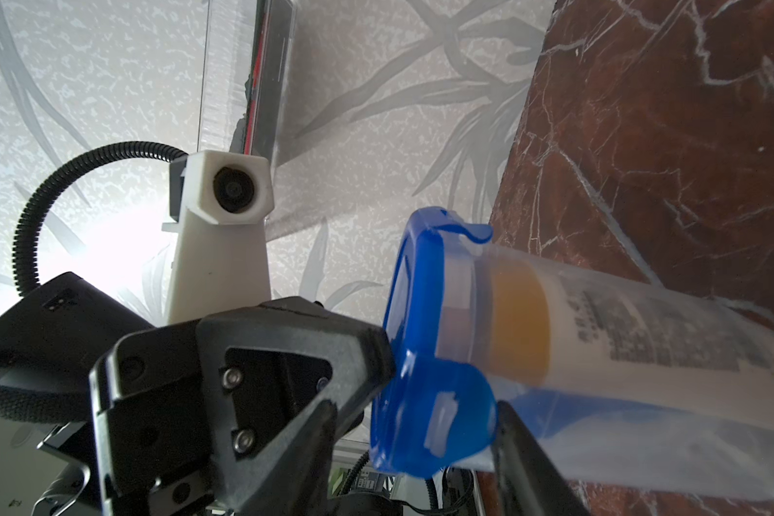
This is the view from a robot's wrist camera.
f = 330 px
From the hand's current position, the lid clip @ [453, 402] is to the right.
